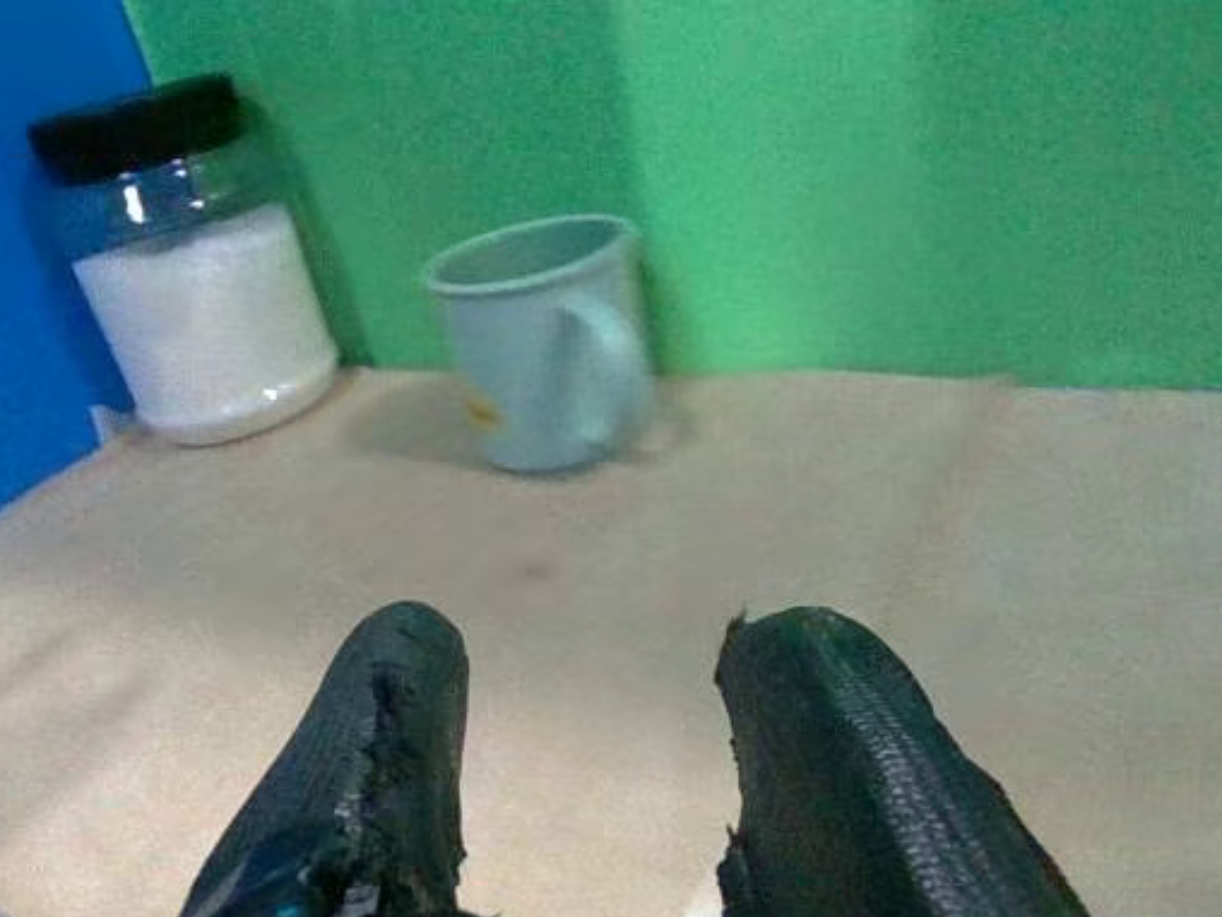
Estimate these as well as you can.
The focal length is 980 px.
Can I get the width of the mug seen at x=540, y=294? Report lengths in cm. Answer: About 7.1 cm.
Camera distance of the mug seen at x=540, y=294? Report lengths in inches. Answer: About 13.8 in.
